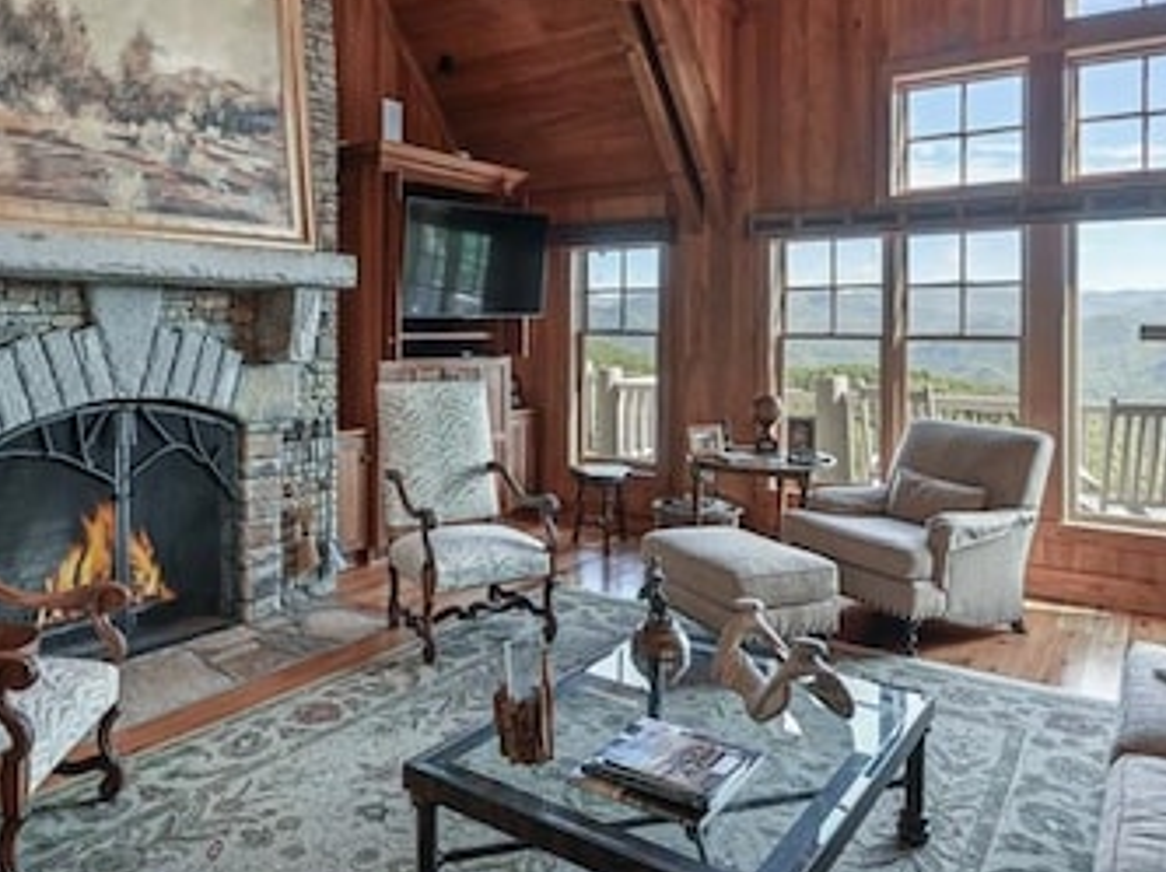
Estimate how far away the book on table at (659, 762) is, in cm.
199.5
